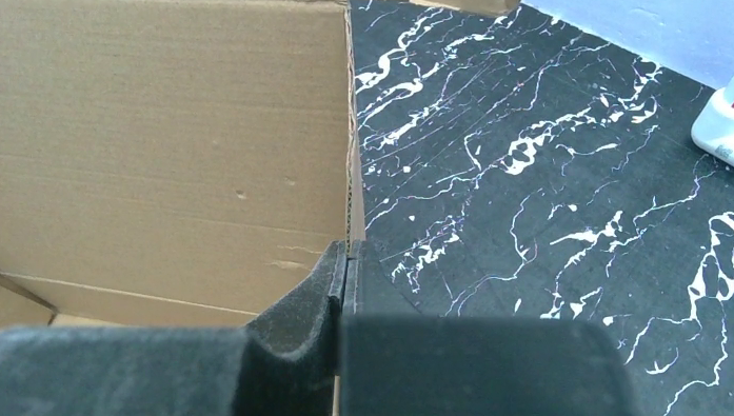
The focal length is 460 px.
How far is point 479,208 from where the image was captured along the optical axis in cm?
36.3

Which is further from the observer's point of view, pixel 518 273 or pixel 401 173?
pixel 401 173

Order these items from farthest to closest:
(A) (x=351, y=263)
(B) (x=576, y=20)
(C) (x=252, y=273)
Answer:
(B) (x=576, y=20) > (C) (x=252, y=273) > (A) (x=351, y=263)

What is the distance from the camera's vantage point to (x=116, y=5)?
5.52 inches

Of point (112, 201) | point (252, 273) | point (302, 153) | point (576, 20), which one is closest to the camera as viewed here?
point (302, 153)

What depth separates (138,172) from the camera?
0.642 feet

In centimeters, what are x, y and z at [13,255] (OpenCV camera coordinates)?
(-20.8, 2.8, 27.0)

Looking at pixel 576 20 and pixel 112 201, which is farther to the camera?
pixel 576 20

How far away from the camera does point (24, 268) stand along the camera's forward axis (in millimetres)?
279

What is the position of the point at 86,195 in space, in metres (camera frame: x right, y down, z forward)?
(-0.131, -0.006, 0.214)

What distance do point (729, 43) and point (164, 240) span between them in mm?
465

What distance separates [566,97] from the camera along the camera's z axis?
41.8 cm

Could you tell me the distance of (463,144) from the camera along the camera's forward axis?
39.9 centimetres

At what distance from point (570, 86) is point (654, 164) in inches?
4.18

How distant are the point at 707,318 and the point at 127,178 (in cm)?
35.7

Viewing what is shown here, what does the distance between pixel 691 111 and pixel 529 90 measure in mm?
140

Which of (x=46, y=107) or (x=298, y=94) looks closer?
(x=298, y=94)

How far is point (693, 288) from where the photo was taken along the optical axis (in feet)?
1.021

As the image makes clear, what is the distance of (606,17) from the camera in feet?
1.454

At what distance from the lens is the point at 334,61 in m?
0.141

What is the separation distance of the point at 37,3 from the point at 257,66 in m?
0.073

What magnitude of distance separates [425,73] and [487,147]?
0.366 ft

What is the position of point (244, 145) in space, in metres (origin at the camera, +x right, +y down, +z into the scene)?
(-0.046, -0.024, 0.174)
